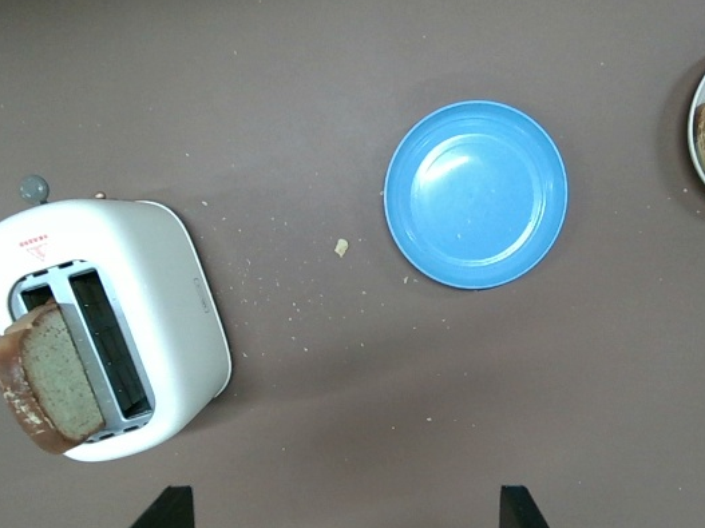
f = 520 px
Input: If the camera wanted to lean toward the blue plate seen at <476, 178>, which way would it lean, left or right? Answer in JSON.
Output: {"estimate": "right"}
Input: Which way should the camera pan to bring the toaster seen at <117, 261> to the middle of the frame: left or right? Answer in JSON.
Output: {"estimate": "left"}
